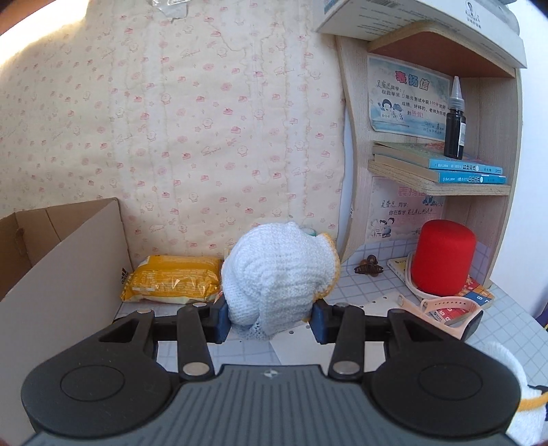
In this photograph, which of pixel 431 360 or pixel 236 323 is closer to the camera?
pixel 431 360

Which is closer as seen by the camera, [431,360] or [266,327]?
[431,360]

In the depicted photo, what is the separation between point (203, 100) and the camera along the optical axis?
0.25 metres

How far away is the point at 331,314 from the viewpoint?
0.352 ft

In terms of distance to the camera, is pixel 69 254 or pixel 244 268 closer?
pixel 244 268

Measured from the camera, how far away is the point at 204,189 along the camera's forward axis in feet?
0.96

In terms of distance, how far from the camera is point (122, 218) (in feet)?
0.96

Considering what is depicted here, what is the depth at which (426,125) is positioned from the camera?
27.3 cm

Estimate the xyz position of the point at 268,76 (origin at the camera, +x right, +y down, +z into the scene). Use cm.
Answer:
(-0.2, -17.4, 24.7)

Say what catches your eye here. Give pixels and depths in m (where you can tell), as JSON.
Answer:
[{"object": "yellow snack packet", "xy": [171, 278], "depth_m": 0.268}, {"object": "cardboard box", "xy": [62, 271], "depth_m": 0.155}, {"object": "yellow cuff", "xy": [338, 266]}]

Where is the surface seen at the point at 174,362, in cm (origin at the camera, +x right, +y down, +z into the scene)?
(-8.9, 12.1, 20.3)

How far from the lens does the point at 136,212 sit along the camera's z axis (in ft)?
0.96

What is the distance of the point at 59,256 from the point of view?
155 millimetres

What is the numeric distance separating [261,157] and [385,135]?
0.507 ft

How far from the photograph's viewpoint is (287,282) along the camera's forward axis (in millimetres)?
111

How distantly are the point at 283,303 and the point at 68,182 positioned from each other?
326 millimetres

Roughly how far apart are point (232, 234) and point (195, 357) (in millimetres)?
265

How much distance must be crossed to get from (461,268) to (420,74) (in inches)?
9.76
